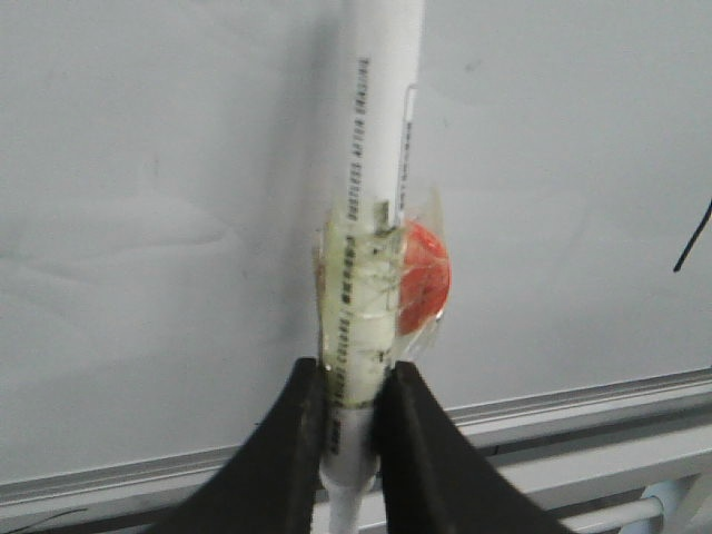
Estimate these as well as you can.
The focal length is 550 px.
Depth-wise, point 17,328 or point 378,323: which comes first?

point 378,323

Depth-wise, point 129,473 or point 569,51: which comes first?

point 569,51

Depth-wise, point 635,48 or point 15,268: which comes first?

point 15,268

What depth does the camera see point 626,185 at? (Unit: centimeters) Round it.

16 cm

